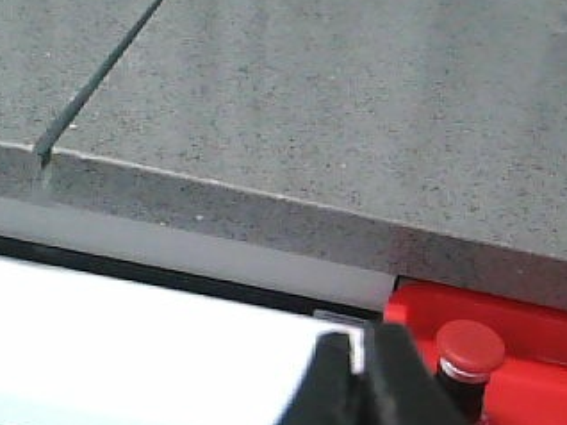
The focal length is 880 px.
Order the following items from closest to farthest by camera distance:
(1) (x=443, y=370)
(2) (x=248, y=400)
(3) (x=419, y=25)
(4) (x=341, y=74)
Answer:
1. (1) (x=443, y=370)
2. (2) (x=248, y=400)
3. (4) (x=341, y=74)
4. (3) (x=419, y=25)

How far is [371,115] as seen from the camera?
2.046 ft

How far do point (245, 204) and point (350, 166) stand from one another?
7.8cm

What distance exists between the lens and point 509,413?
537mm

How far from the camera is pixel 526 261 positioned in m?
0.522

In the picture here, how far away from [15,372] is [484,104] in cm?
38.0

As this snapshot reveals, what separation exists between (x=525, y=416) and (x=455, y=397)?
3.33 inches

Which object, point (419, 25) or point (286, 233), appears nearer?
point (286, 233)

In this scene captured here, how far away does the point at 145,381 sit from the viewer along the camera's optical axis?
52.4 cm

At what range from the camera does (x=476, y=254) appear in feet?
1.722

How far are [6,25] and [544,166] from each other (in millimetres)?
394

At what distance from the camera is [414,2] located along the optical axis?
812 millimetres

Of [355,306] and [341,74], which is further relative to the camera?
[341,74]

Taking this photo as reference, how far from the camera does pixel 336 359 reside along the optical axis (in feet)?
0.338

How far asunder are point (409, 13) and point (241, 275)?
33.7 cm

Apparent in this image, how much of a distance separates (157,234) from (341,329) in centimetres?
13.4

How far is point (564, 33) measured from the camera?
0.811m

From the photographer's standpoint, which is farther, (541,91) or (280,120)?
(541,91)

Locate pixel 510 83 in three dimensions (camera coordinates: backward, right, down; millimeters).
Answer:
(-702, 186, -106)

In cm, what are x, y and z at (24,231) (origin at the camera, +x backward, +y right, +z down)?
(-58.1, -16.5, 1.1)

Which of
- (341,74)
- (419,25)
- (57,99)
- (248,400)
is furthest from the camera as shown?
(419,25)

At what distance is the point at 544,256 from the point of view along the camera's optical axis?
519 millimetres

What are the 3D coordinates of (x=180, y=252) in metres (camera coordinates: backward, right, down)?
(-0.573, -0.065, 0.025)
